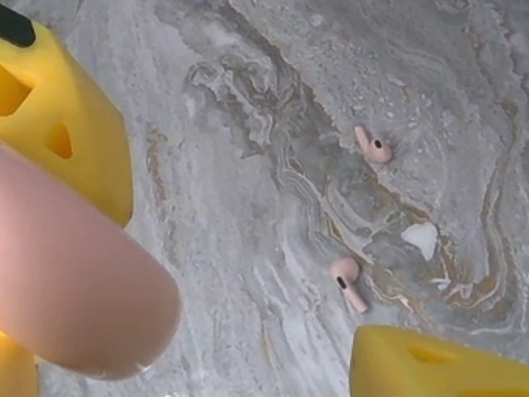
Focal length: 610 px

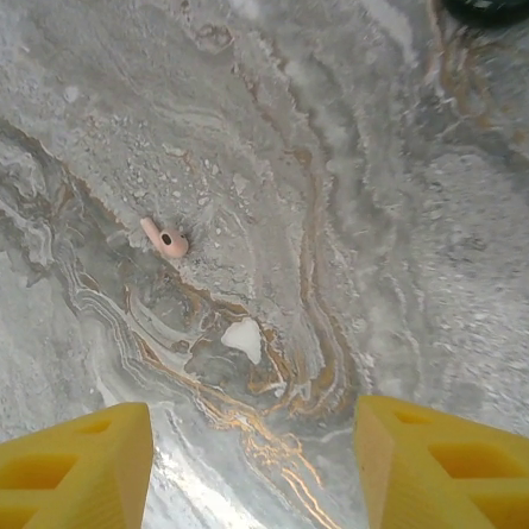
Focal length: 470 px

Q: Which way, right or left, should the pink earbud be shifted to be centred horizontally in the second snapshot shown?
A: Right
